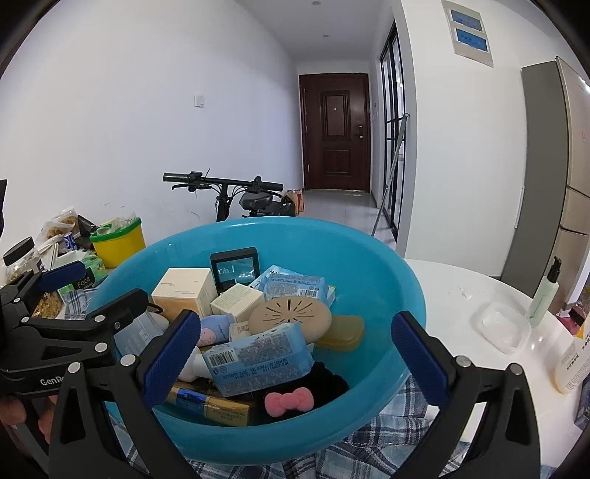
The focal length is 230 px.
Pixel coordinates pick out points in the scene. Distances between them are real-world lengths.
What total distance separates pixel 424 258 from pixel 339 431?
1590 mm

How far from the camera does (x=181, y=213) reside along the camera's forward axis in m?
1.099

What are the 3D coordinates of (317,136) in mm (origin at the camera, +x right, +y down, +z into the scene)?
(418, -1908, 3595)

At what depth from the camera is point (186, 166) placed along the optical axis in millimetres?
1090

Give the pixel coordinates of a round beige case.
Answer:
(291, 319)

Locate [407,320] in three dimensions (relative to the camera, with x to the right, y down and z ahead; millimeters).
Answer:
(52, 34, 90)

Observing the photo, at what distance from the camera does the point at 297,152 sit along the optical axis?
3.430m

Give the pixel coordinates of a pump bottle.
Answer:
(546, 291)

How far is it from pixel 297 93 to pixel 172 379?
13.118 ft

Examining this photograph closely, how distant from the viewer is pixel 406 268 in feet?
0.678

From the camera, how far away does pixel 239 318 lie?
0.224 metres

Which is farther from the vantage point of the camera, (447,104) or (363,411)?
(447,104)

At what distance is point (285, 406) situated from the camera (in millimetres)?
128

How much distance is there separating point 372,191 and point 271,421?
3961 millimetres

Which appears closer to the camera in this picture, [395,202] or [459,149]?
[459,149]

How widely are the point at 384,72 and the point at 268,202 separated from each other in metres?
2.507

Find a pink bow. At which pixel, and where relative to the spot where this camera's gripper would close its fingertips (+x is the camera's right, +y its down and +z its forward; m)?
(290, 402), offset (-0.004, 0.071, 0.001)

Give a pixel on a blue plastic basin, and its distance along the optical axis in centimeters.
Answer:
[387, 265], 22.4 centimeters

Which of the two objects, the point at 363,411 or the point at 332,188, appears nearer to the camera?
the point at 363,411

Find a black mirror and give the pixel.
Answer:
(236, 269)

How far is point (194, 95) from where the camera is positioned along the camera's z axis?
1.002m

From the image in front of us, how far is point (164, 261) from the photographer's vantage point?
0.286 m

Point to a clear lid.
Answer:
(502, 328)
